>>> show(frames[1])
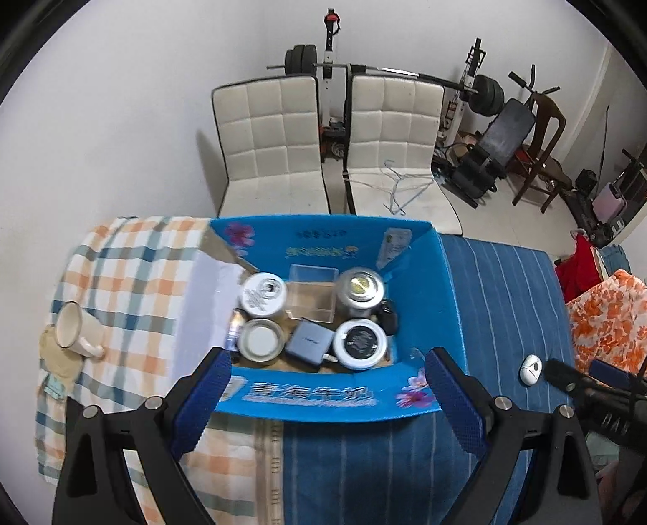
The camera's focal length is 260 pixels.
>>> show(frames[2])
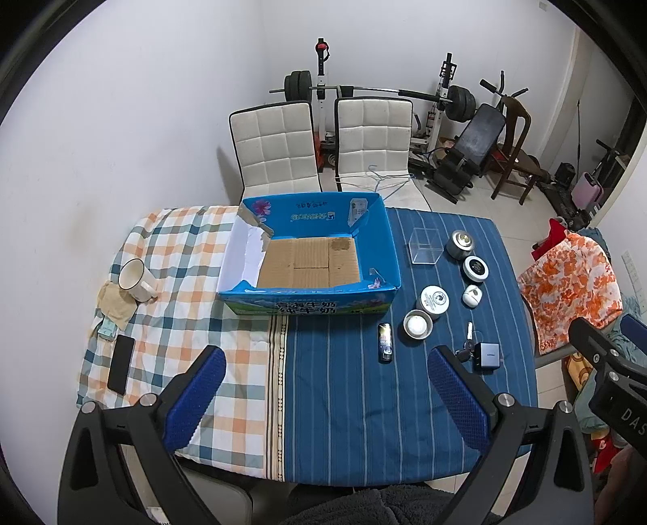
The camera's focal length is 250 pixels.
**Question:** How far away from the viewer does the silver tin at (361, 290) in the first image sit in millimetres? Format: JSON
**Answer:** {"result_mm": 347}

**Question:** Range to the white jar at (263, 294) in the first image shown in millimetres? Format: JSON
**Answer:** {"result_mm": 361}

